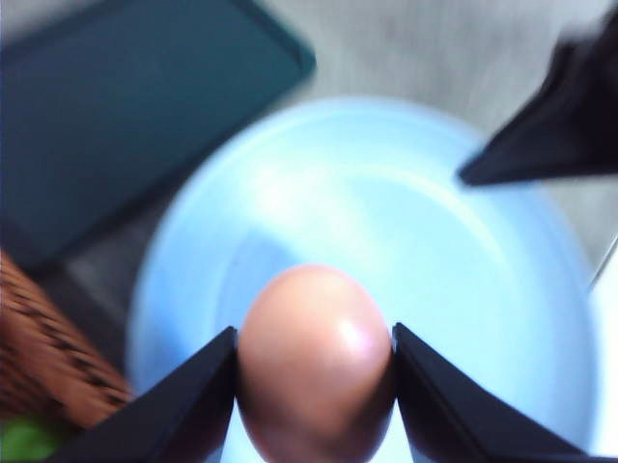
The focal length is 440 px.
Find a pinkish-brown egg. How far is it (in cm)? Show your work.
Pixel: (315, 362)
Endpoints: (238, 364), (391, 364)
Size in pixels = 391 - 238 = 153 px
Physical size: about 3.7 cm
Distance from the camera = focal length * physical size / size in pixels = 440 * 3.7 / 153 = 10.6 cm
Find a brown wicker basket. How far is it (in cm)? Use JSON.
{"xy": [44, 362], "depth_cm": 21.2}
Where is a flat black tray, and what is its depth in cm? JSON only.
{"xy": [126, 106], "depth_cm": 30.7}
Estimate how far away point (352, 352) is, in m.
0.101
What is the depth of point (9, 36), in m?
0.309
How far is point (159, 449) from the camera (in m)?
0.073
